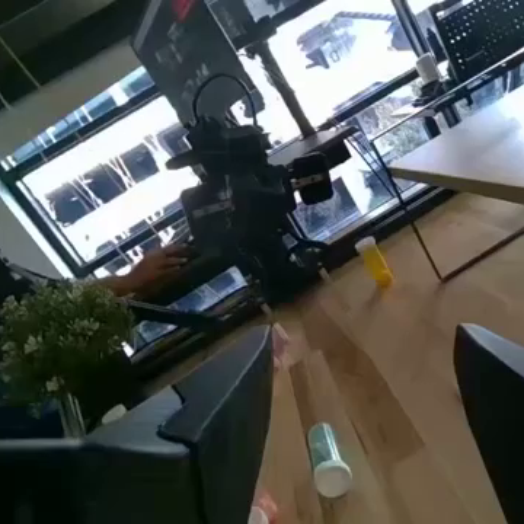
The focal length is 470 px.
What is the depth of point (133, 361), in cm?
78.0
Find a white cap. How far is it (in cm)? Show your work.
Pixel: (332, 472)
Endpoints: (332, 460), (332, 497)
Apparent span = 497 - 460 = 37 px
Real span ≈ 2.7 cm
Depth = focal length × real span / apparent span = 470 × 2.7 / 37 = 34.3 cm
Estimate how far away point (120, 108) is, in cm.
308.0
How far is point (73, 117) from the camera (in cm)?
301.5
